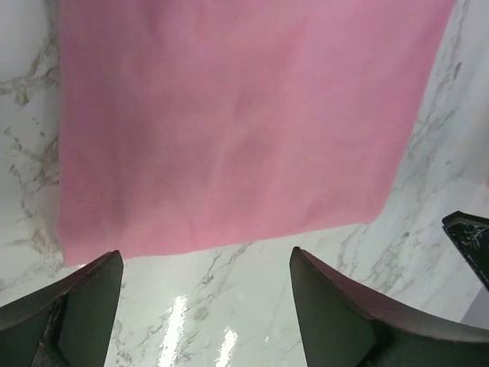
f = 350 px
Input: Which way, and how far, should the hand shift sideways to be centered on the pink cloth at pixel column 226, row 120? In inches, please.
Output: 0.4 to the right
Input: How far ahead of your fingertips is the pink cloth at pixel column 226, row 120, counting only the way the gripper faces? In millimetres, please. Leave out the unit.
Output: 68
